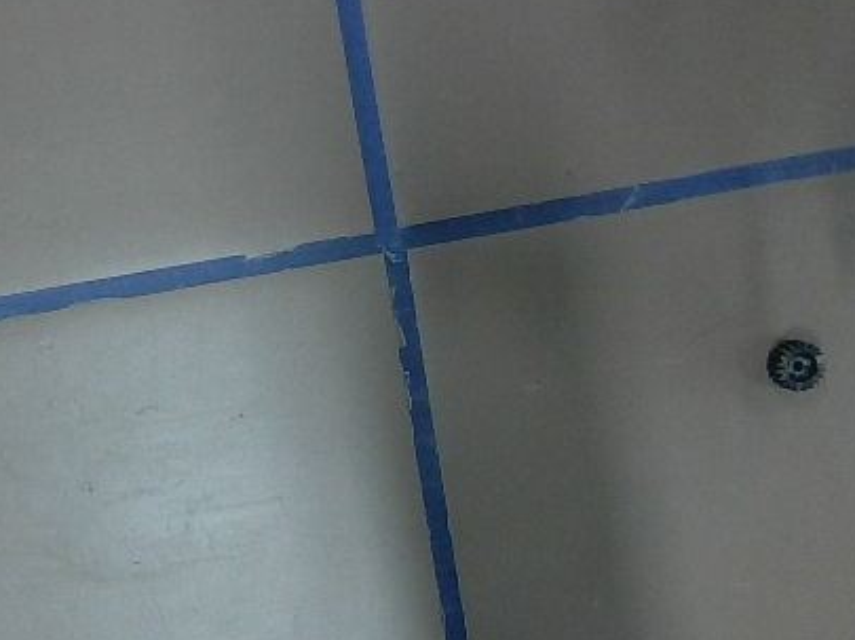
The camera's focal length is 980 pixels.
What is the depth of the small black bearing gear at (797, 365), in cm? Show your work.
Real size ≈ 2.3 cm
Edges: (767, 365), (822, 365)
Size in the image = 822 - 767 = 55 px
Depth = focal length × real size / size in the image = 980 × 2.3 / 55 = 41.0 cm
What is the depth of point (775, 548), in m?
0.442
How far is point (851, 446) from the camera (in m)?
0.434
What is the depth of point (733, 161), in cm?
41.6
